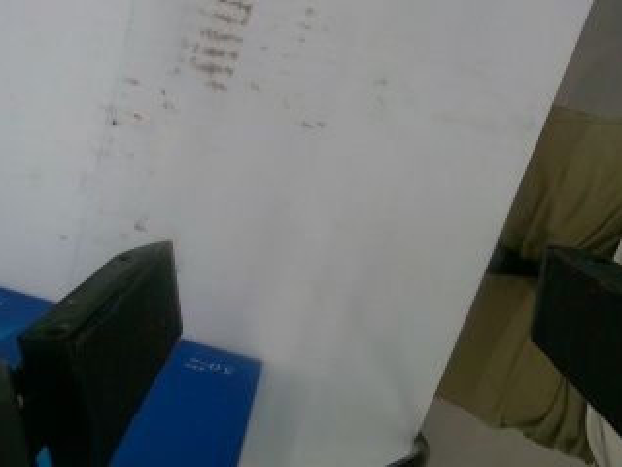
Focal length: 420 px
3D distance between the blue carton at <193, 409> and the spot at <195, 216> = 13.4 cm
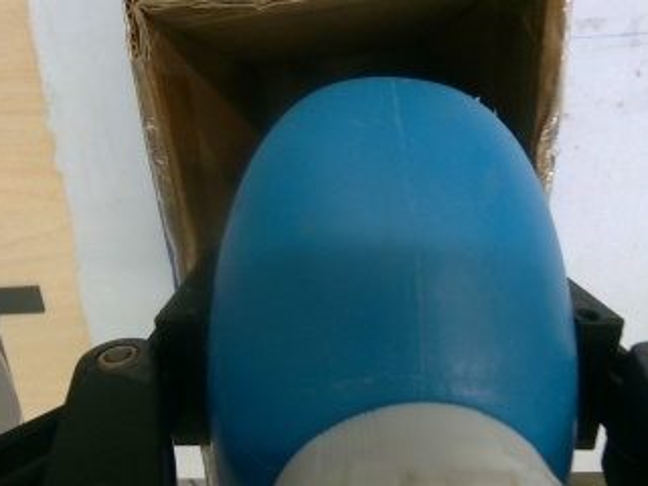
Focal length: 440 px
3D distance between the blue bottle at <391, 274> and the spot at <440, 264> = 0.8 cm
